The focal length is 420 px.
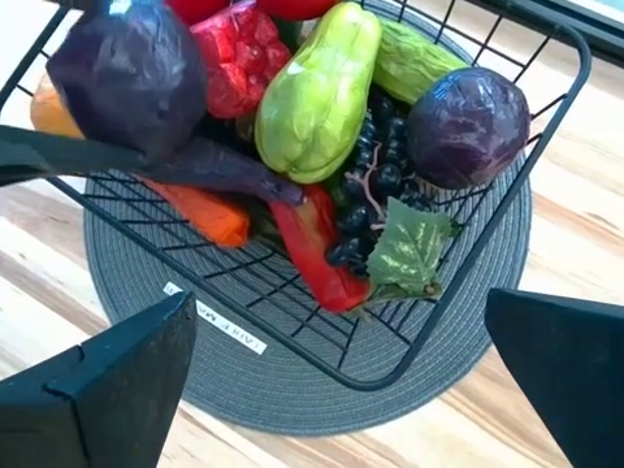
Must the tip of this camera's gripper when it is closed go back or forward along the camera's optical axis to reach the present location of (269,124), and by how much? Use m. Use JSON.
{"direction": "forward", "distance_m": 0.117}

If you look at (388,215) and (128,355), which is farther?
(388,215)

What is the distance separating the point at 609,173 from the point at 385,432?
0.270 m

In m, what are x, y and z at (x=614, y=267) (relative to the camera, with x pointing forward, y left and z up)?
(0.328, -0.234, -0.026)

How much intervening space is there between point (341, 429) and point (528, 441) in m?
0.140

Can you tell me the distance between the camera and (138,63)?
18.4 centimetres

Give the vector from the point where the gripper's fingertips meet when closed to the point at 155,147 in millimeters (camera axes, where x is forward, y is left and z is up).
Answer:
(97, 85, 62)

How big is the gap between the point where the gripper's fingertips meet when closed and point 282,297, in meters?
0.237

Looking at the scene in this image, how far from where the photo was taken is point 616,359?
69 mm

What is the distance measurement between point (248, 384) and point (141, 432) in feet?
0.896

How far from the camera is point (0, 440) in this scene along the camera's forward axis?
44 mm

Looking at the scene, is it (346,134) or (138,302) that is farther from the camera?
(138,302)

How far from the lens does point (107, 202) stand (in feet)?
1.196

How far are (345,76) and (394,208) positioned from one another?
75 mm

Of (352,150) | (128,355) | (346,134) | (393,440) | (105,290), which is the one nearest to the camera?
(128,355)

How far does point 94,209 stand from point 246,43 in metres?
0.131

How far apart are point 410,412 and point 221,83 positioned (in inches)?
10.67

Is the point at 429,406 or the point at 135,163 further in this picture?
the point at 429,406

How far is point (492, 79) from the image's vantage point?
8.37 inches

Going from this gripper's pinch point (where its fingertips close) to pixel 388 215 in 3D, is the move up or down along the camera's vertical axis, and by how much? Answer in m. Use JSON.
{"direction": "up", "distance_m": 0.029}

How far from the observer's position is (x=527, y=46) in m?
0.356

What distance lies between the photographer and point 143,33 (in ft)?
0.603

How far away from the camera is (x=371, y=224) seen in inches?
9.27

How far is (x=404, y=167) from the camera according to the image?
250mm

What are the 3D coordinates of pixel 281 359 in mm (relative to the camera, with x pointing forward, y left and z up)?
(335, 25, -100)

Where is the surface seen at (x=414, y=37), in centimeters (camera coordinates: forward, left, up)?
(25.8, -6.2, 12.0)

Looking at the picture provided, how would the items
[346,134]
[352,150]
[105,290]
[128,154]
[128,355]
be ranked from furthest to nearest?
[105,290], [352,150], [346,134], [128,154], [128,355]
